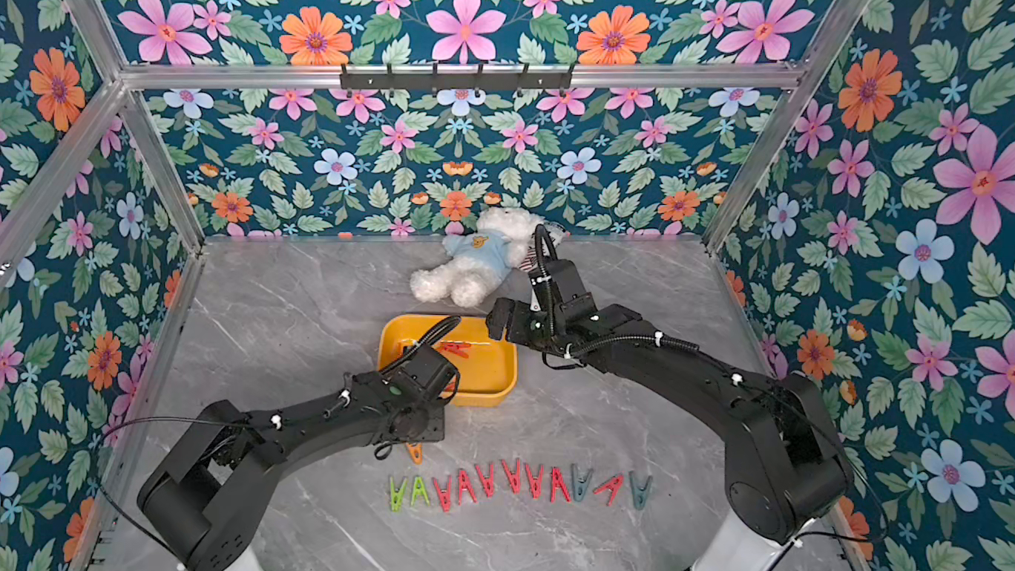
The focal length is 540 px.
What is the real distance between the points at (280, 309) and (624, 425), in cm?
69.3
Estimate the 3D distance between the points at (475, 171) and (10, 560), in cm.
98.8
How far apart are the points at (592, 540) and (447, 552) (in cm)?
22.3
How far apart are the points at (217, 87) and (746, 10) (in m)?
0.905
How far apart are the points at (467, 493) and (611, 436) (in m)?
0.273
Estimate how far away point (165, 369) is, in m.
1.040
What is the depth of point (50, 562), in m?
0.813
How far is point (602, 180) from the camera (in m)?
1.147
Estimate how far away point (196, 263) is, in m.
1.227
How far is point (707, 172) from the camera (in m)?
1.130
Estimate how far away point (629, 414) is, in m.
0.962
